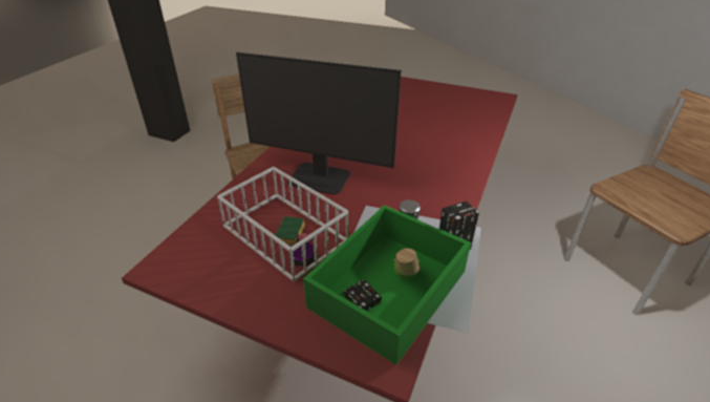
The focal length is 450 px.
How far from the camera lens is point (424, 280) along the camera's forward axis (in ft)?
4.50

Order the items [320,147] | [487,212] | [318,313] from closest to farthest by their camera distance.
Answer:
[318,313]
[320,147]
[487,212]

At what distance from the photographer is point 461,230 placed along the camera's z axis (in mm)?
1406

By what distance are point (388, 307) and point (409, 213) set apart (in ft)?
1.03

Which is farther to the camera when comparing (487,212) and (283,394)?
(487,212)

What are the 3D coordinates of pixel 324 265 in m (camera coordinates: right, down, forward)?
(-0.085, 0.178, 1.256)

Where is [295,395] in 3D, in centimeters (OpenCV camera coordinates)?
(-23.7, 76.6, 178.5)

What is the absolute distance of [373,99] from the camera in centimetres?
151.1

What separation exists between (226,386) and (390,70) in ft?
4.51

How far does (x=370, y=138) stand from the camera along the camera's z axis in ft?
5.27

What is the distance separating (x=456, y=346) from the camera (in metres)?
1.98

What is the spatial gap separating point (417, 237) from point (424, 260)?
7.5cm

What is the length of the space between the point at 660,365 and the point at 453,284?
1.20 m

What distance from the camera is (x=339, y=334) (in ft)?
4.00

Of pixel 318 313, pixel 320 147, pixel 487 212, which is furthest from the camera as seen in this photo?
pixel 487 212

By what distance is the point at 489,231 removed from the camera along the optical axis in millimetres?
2571

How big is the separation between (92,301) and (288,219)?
1270mm

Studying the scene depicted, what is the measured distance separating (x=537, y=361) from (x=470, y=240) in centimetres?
81.7

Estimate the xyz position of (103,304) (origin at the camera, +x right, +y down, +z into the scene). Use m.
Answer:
(-1.213, 0.501, 2.113)

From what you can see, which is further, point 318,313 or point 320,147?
point 320,147

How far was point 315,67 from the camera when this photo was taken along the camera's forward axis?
4.948 ft

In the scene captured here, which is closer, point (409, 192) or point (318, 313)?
point (318, 313)

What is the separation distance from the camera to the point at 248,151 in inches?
92.79
